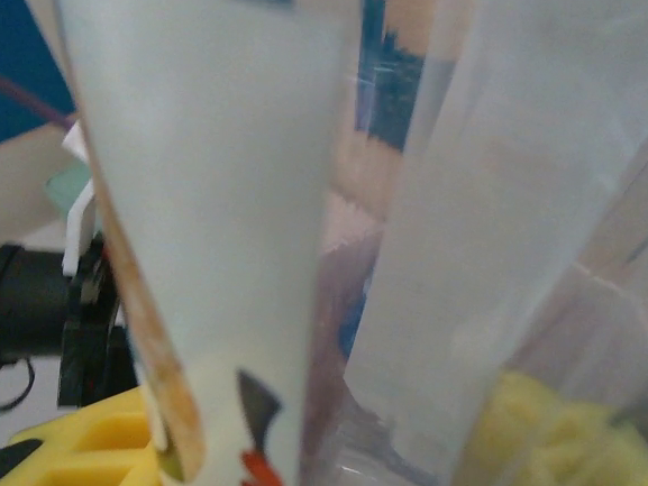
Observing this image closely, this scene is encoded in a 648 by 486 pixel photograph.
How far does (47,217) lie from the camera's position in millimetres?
779

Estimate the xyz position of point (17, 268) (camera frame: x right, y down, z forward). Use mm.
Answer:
(-147, 12, 213)

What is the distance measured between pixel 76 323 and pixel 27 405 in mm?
444

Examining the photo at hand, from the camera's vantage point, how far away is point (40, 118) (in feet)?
2.384

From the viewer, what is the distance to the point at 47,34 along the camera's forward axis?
0.678 m

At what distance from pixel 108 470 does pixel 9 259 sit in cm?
20.0

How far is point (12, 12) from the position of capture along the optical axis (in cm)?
63.5

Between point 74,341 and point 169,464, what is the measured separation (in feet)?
0.534

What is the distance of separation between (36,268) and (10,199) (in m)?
0.669

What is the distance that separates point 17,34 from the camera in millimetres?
650

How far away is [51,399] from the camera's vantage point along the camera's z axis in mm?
537

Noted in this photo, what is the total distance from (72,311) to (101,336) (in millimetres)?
18

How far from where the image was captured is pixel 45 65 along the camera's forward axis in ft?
2.282

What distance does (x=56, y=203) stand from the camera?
666 mm

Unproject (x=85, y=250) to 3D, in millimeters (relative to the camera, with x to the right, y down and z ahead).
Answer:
(-119, 4, 223)

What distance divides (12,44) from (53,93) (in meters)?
0.088

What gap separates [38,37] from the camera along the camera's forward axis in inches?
26.46

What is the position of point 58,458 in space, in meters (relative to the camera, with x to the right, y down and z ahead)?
(-0.035, 0.028, 0.059)
